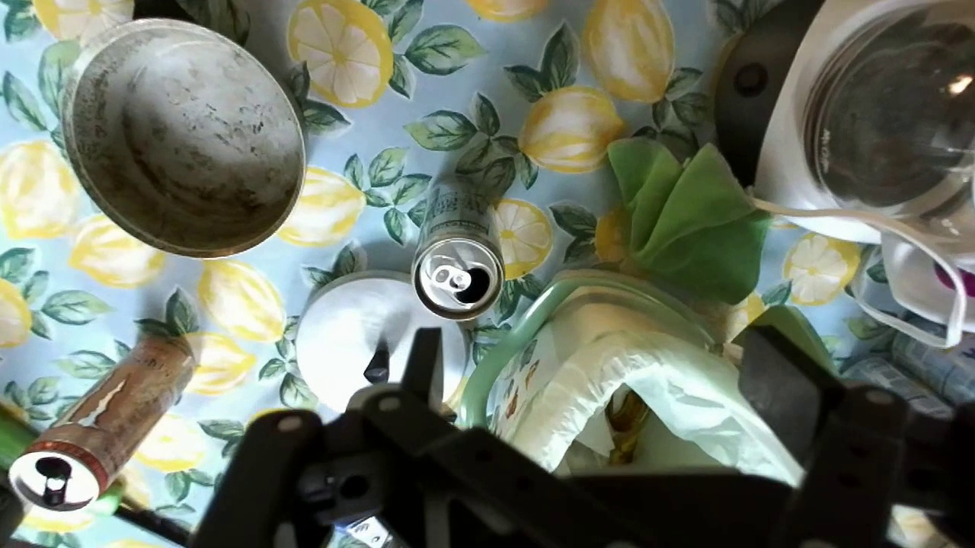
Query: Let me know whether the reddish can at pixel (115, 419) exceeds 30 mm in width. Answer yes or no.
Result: Yes
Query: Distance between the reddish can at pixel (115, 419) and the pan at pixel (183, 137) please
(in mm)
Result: 217 mm
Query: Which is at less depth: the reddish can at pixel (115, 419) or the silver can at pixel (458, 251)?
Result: The silver can
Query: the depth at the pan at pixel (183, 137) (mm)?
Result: 433 mm
